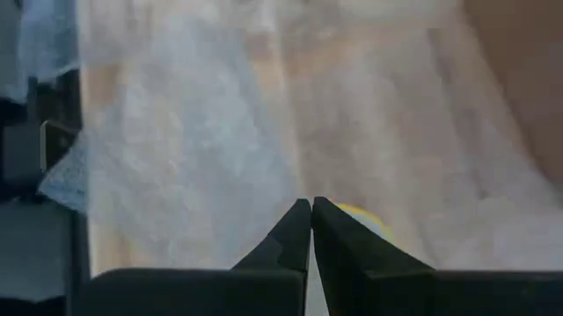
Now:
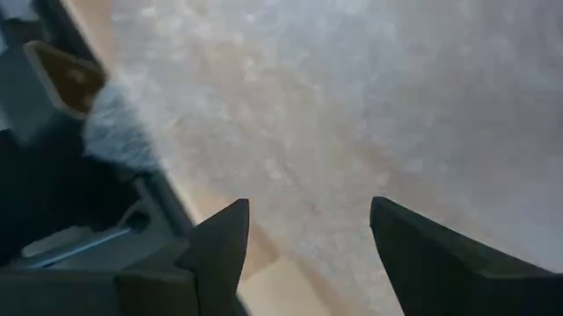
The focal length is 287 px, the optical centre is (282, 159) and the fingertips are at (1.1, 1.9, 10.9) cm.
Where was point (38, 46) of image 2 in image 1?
[48, 123]
